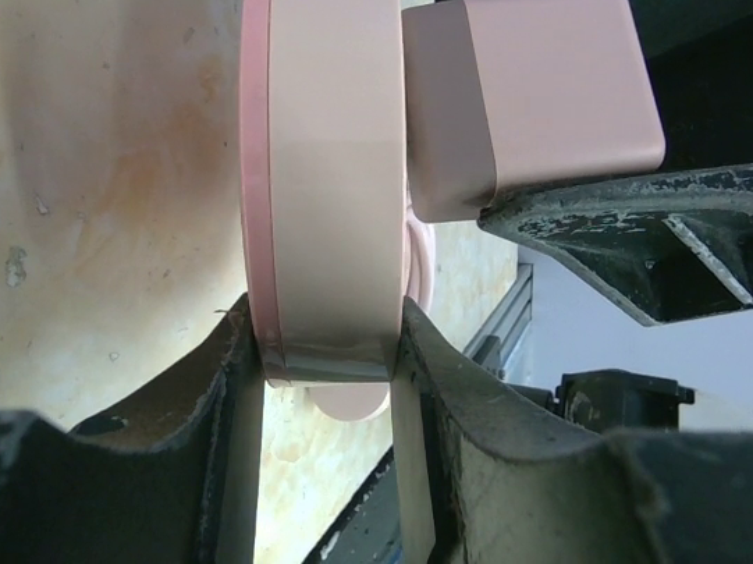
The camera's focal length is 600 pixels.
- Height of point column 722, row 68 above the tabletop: 14.0 cm
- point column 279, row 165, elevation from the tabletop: 7.1 cm
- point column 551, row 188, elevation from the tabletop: 10.9 cm
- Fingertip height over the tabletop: 5.6 cm
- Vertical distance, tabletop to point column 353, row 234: 8.1 cm
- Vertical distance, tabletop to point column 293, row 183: 7.3 cm
